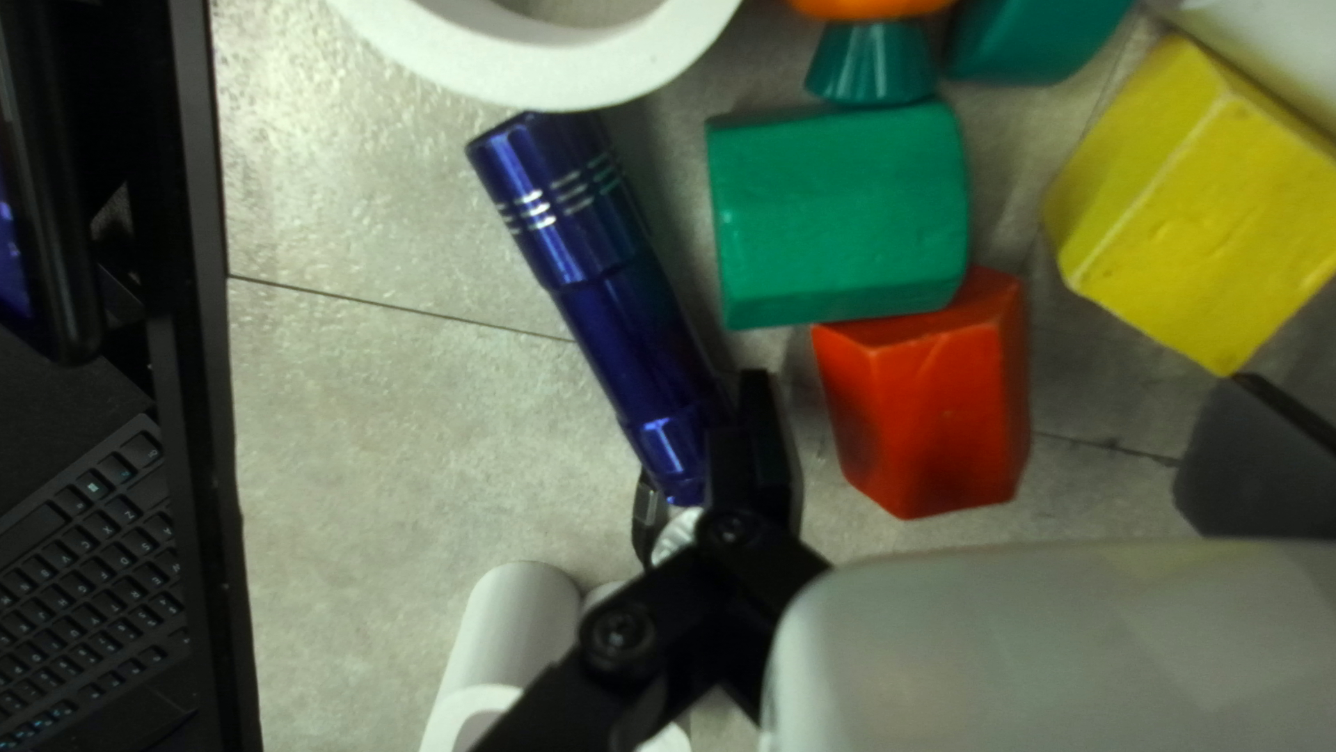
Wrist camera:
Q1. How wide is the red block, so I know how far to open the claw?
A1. 3.8 cm

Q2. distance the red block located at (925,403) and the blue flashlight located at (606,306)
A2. 6.2 cm

